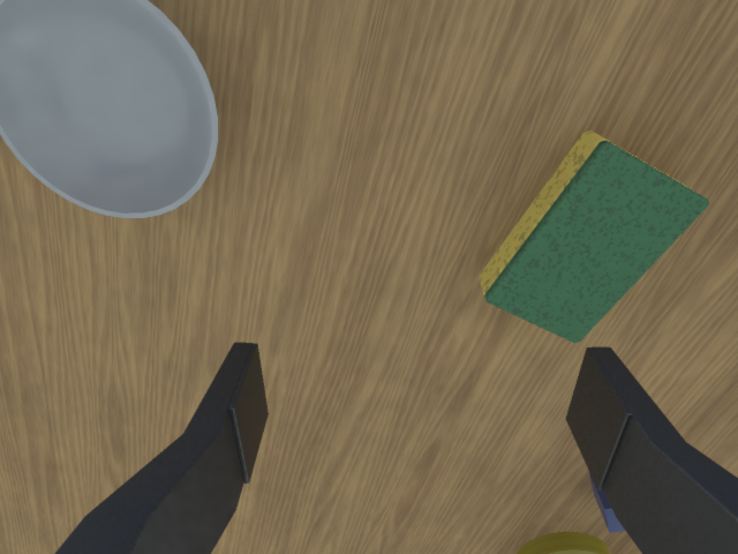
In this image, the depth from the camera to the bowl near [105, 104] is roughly 251 millimetres.
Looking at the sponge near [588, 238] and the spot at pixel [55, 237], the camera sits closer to the sponge near [588, 238].
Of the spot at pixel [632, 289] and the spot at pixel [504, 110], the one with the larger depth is the spot at pixel [632, 289].
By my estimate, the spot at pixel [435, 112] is 249 millimetres from the camera.
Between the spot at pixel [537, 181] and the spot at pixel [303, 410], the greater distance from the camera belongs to the spot at pixel [303, 410].
